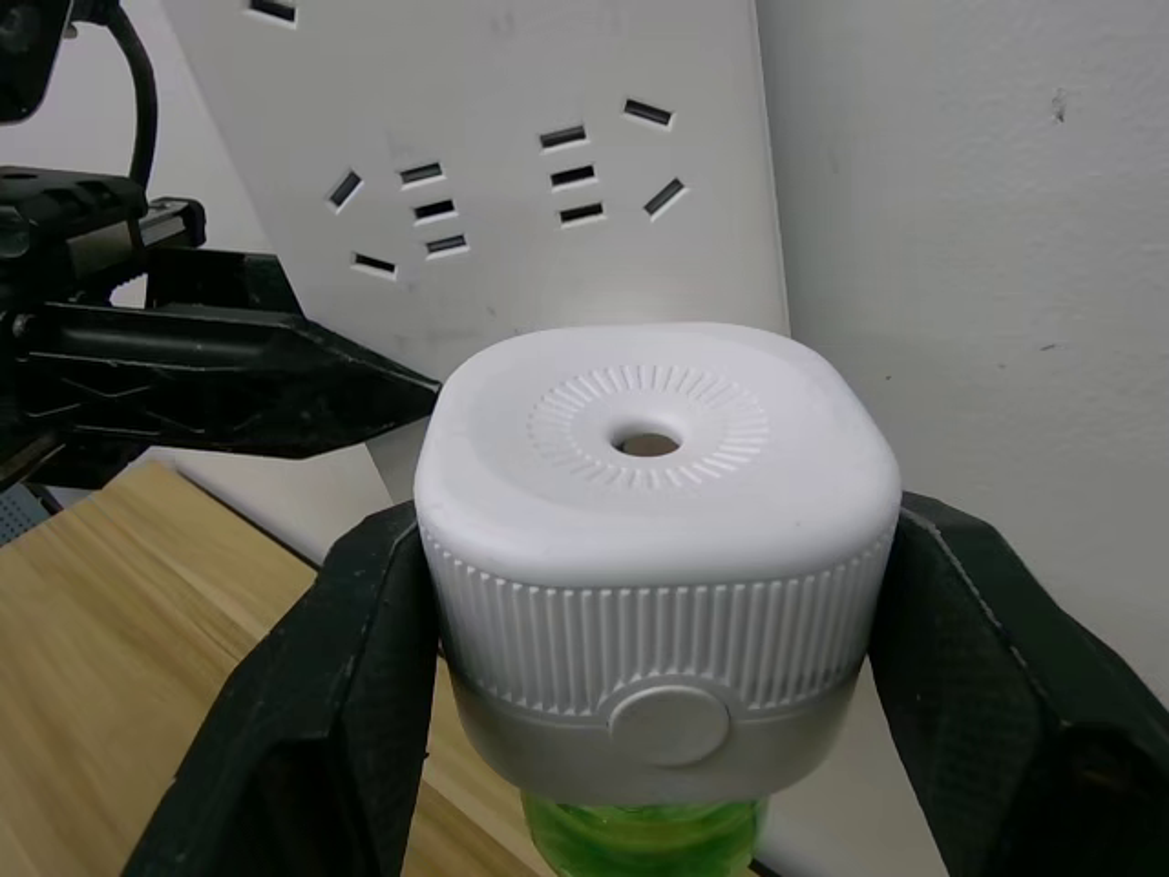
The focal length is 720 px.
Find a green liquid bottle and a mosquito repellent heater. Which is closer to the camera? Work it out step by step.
Green liquid bottle: at (631, 832), depth ≈ 9.5 cm
Mosquito repellent heater: at (656, 547), depth ≈ 6.8 cm
Depths: 6.8 < 9.5
Closer to the camera: mosquito repellent heater
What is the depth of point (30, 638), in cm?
42.0
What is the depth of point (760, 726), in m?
0.079
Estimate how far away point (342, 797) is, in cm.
6.1
